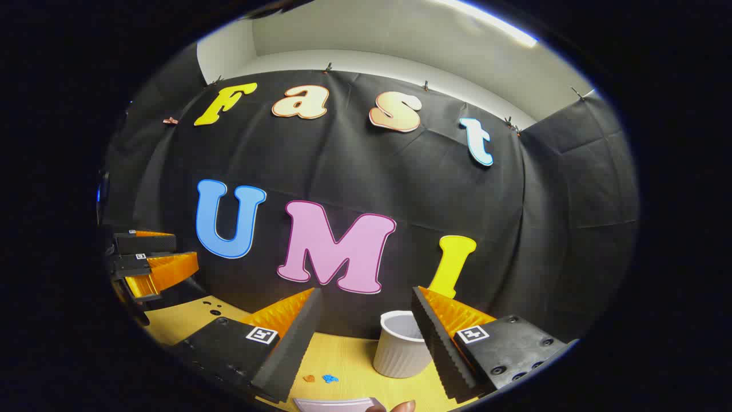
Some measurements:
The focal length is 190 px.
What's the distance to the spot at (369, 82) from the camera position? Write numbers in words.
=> sixty-two centimetres
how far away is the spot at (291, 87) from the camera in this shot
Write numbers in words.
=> fifty-seven centimetres
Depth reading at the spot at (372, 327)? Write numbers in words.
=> fifty-eight centimetres
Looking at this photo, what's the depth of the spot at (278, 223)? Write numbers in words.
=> fifty-four centimetres
